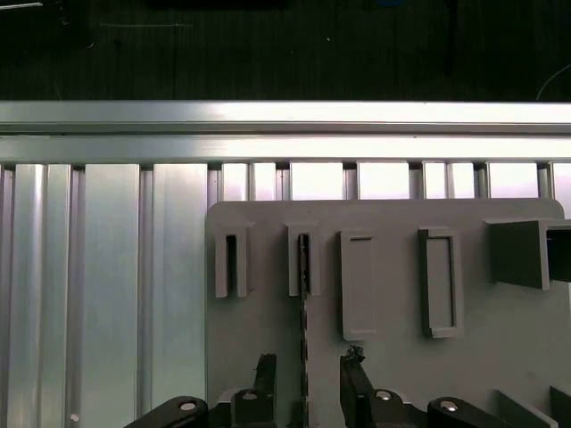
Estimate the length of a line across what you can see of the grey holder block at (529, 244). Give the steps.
Actual size: about 3.2 cm
Edges: (529, 220), (529, 286)
Size in the image = 286 - 220 = 66 px
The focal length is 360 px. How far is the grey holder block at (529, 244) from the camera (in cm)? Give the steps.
Distance from the camera = focal length * actual size / size in the image = 360 * 3.2 / 66 = 17.5 cm
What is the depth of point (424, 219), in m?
0.20
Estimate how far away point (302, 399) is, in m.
0.19
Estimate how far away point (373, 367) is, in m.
0.20
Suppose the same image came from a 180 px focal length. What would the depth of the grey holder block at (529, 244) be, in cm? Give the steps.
Distance from the camera = focal length * actual size / size in the image = 180 * 3.2 / 66 = 8.7 cm
